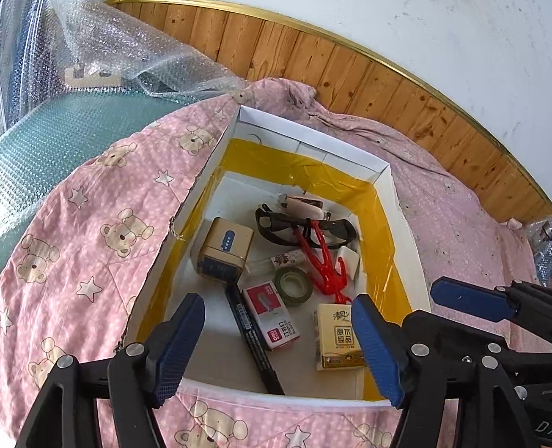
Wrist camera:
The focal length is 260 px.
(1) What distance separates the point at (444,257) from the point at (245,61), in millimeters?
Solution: roughly 658 millimeters
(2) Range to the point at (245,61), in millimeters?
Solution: About 571 millimeters.
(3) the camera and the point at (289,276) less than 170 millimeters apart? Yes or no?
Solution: No
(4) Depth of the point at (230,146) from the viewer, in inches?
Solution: It's about 13.5 inches away.
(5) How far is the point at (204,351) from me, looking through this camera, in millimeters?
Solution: I'd say 226 millimeters.
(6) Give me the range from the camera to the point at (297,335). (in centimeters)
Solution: Roughly 25.3 centimeters.
